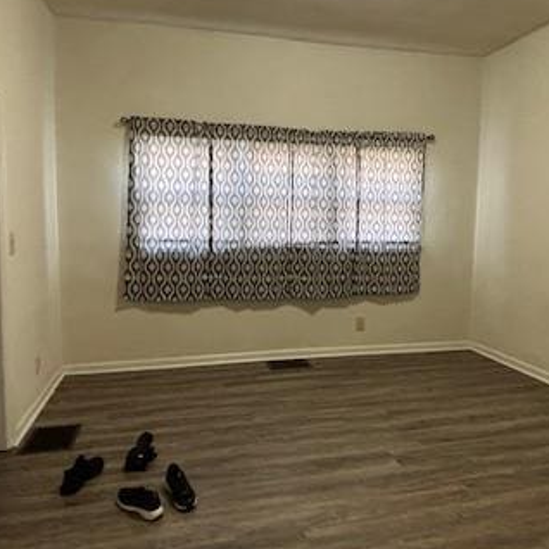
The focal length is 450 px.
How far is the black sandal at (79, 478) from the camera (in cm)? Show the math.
Endpoints: (59, 493), (103, 458)
Real size ≈ 27.2 cm
Size in pixels = √((103 − 59)² + (493 − 458)²) = 56 px
Distance from the camera = focal length × real size ÷ size in pixels = 450 × 27.2 ÷ 56 = 218.6 cm
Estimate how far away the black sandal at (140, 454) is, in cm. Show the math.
Endpoints: (151, 432), (125, 472)
Real size ≈ 24.7 cm
Size in pixels = √((151 − 125)² + (472 − 432)²) = 48 px
Distance from the camera = focal length × real size ÷ size in pixels = 450 × 24.7 ÷ 48 = 231.6 cm
